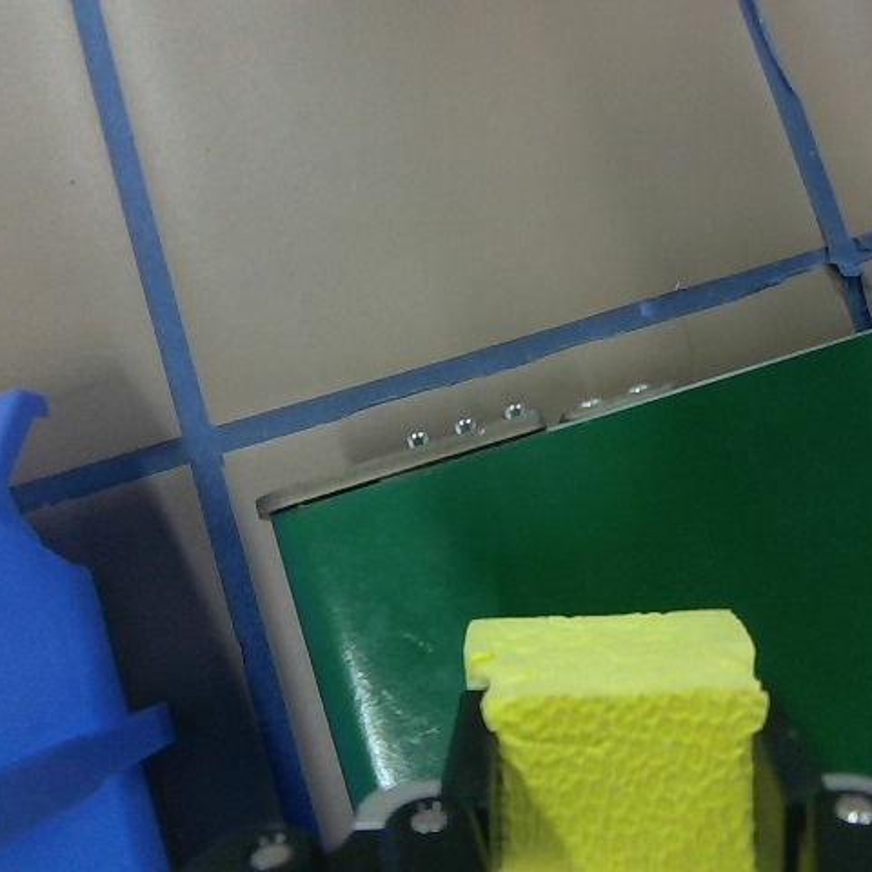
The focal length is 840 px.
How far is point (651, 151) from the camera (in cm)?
31.1
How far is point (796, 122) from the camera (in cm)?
31.5
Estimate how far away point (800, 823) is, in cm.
11.8
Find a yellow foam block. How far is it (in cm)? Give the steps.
Pixel: (624, 718)
Opposite edges: (498, 741), (751, 741)
Span in the image = 751 - 498 = 253 px
Physical span ~ 4.2 cm
Distance from the camera = focal length * physical span / span in the image = 840 * 4.2 / 253 = 13.9 cm
